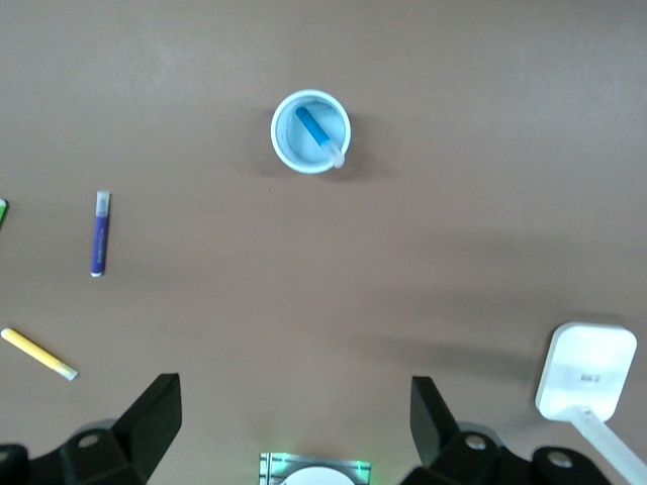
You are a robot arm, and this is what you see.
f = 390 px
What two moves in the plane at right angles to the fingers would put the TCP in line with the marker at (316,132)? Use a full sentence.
To point right at the marker at (316,132), I need to shift 0.003 m to the right and 0.159 m up.
